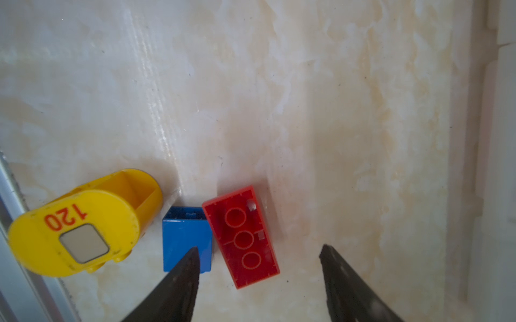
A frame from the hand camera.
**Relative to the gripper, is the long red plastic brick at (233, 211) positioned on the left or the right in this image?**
left

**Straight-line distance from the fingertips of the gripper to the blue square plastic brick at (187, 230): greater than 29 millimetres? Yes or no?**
yes

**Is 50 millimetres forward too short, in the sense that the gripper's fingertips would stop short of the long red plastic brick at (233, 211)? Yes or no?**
no

